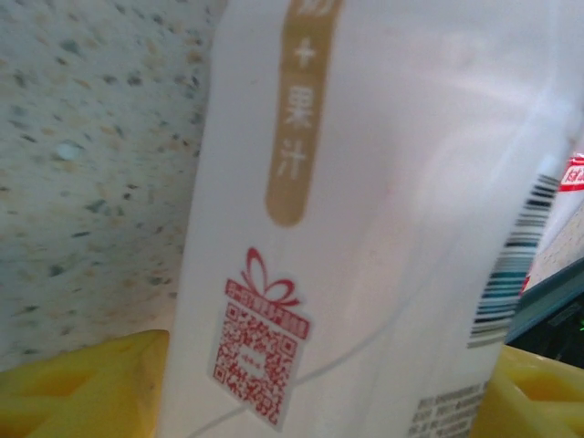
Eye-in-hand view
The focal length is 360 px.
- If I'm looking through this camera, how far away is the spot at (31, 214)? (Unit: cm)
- ~7.5 cm.
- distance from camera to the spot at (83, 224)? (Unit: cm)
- ~8.1 cm.
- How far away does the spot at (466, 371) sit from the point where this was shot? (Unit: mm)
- ~65 mm.
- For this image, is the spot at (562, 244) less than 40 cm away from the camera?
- Yes.
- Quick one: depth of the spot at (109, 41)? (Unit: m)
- ~0.072 m.
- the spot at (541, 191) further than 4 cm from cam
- Yes.
